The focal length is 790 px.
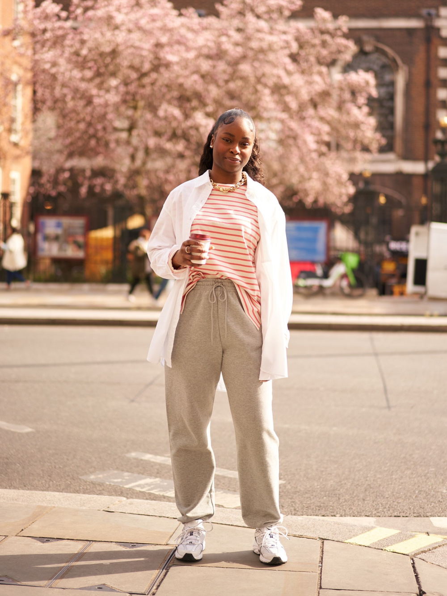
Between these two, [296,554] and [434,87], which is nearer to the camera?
[296,554]

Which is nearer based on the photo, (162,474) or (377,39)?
(162,474)

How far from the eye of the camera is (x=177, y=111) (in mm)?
21766

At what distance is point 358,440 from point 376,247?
16861 millimetres

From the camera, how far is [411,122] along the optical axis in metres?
31.1

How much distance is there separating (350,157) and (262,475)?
990 inches

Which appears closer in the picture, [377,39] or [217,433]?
[217,433]

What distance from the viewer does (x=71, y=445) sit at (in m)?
5.63

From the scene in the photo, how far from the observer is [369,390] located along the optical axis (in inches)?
306

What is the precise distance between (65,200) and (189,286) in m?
26.1

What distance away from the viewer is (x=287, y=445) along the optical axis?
575 cm

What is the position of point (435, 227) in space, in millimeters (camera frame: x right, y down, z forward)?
(4823, -1606, 17859)

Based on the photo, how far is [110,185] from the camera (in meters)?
25.7

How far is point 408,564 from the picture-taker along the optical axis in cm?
333

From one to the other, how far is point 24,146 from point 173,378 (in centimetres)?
2393

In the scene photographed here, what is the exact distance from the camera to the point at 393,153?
31.2 meters

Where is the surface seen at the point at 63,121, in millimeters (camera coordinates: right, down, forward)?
(-4785, -5273, 23516)

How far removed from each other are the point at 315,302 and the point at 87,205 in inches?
316

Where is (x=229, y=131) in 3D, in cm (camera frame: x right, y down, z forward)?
(2, -70, 330)

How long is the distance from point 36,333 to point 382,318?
6424 millimetres

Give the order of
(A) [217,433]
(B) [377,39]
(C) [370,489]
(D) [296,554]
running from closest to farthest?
(D) [296,554]
(C) [370,489]
(A) [217,433]
(B) [377,39]

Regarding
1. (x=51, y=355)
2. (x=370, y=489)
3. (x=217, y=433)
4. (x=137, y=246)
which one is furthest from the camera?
(x=137, y=246)

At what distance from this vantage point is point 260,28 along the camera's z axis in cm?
2241
